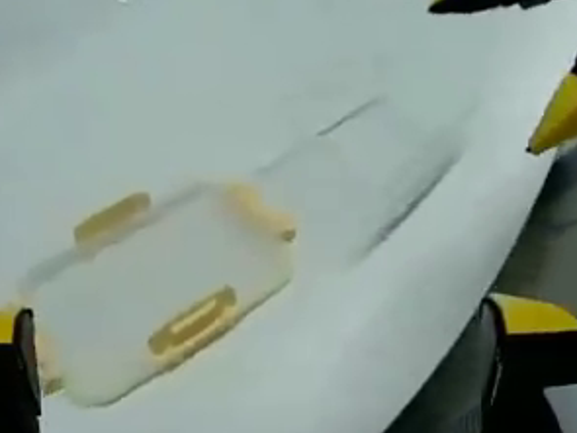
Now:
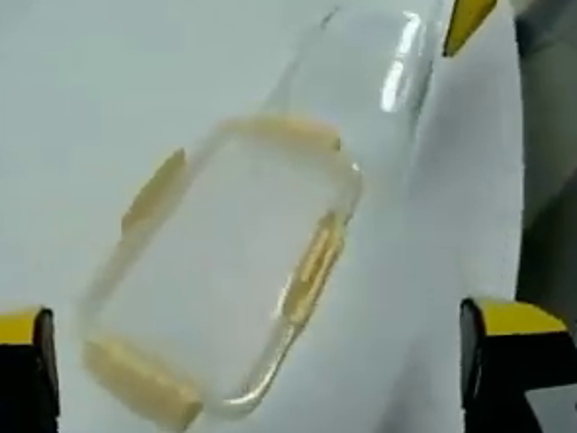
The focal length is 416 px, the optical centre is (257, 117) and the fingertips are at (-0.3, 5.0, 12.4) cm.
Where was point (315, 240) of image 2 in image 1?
[201, 305]
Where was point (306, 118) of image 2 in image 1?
[271, 203]
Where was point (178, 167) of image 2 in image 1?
[140, 205]
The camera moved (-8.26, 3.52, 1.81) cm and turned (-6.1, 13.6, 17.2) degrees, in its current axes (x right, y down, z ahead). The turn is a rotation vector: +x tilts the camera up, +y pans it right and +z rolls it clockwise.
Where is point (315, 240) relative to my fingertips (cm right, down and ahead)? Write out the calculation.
Same point in image 1: (201, 305)
Lens distortion: noticeable, but triangulation still works here
With the camera's turn undone = (201, 305) rotated by (6.1, -13.6, -17.2) degrees = (155, 284)
Shift in x = 155 - 315 = -160 px
Pixels from centre = 155 - 257 = -102 px
Depth = (focal length * move right - pixels from centre * move ahead) / shift = (416 * (-8.26) - (-102) * 1.81) / (-160) = (-3436.16 - (-184.62)) / (-160) = -3251.54 / (-160) = 20.3 cm
Right of the camera ~ 3.0 cm
Down from the camera ~ 6.2 cm
From the fingertips = (right, down, depth) - fingertips = (3.0, 6.2, 20.3) - (-0.3, 5.0, 12.4) = (3.3, 1.2, 7.9) cm
Between the fingers? no
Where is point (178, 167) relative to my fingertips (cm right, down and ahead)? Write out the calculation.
Same point in image 1: (140, 205)
Lens distortion: small
With the camera's turn undone = (140, 205) rotated by (6.1, -13.6, -17.2) degrees = (57, 214)
Shift in x = 57 - 178 = -121 px
Pixels from centre = 57 - 257 = -200 px
Depth = (focal length * move right - pixels from centre * move ahead) / shift = (416 * (-8.26) - (-200) * 1.81) / (-121) = (-3436.16 - (-362)) / (-121) = -3074.16 / (-121) = 25.4 cm
Right of the camera = (x - centre x) * depth / focal length = (178 - 257) * 25.4 / 416 = -4.8 cm
Down from the camera = (y - centre y) * depth / focal length = (167 - 117) * 25.4 / 416 = 3.1 cm
From the fingertips = (right, down, depth) - fingertips = (-4.8, 3.1, 25.4) - (-0.3, 5.0, 12.4) = (-4.5, -1.9, 13.0) cm
Between the fingers? no
